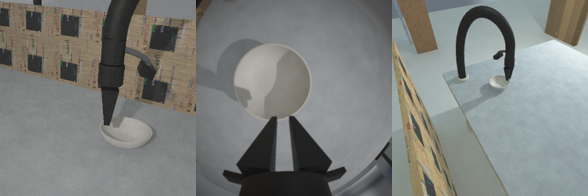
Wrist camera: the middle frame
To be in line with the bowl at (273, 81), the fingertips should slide 2.0 cm to the left.
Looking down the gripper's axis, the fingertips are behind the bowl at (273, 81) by 5.9 cm.
